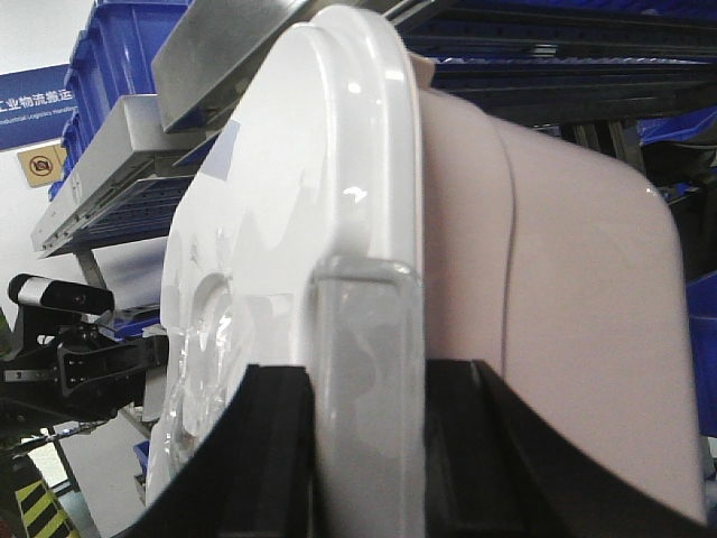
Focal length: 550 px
Of the translucent latch at (369, 325) and pixel (437, 339), the one with the larger depth is pixel (437, 339).
Comparing pixel (508, 426) and pixel (170, 168), the more distant object is pixel (170, 168).
The vector from pixel (492, 182) to the translucent latch at (369, 325) has a length of 6.0 cm.
Comparing how far pixel (553, 454) and pixel (255, 270) are from the camera, the nearer is pixel (553, 454).
Pixel (492, 182) lies at roughly 14.0 cm from the camera.
Taking depth into account, pixel (508, 426) and pixel (663, 324) are 11.0 cm apart.
Pixel (663, 324) has a depth from the camera of 17.2 cm.
Between pixel (553, 454) and pixel (255, 270), the distance is 9.6 cm.
